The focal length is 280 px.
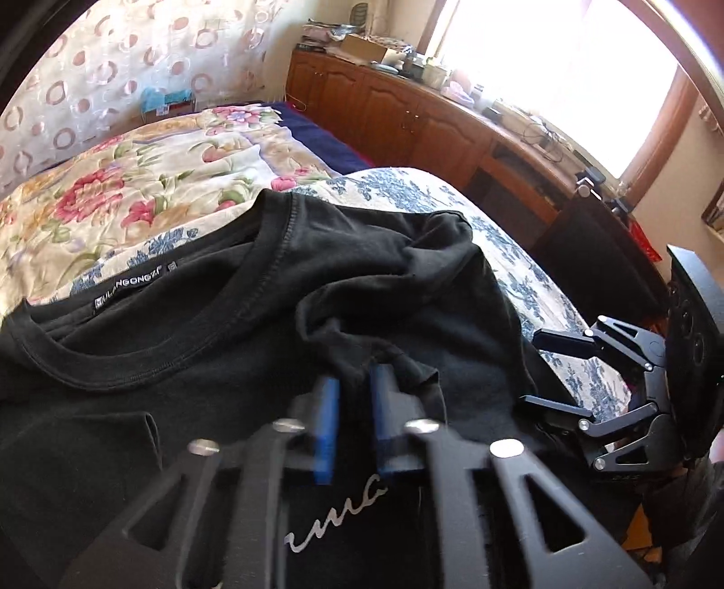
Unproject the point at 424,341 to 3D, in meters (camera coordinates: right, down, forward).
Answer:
(0.037, 0.019, 0.149)

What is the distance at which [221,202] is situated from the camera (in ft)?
1.694

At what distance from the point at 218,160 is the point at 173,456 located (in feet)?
2.518

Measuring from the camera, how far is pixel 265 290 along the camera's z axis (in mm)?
135

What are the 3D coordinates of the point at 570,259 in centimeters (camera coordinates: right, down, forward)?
(54.1, -11.8, 55.1)

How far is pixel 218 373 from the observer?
0.370ft

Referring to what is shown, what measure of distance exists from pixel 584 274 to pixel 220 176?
0.944m

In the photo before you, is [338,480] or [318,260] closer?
[338,480]

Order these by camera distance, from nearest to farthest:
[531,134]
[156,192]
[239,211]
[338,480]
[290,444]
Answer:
[290,444]
[338,480]
[239,211]
[156,192]
[531,134]

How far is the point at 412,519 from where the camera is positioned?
9.8 centimetres

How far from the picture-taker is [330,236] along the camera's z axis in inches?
6.48

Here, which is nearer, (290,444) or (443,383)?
(290,444)

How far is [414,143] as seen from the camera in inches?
43.61

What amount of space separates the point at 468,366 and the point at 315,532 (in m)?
0.116

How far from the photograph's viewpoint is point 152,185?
0.513m

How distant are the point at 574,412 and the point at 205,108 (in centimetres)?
189.5

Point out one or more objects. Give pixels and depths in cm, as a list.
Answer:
- black cotton T-shirt [190,363]: 11.1 cm

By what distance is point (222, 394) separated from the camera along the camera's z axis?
108 millimetres
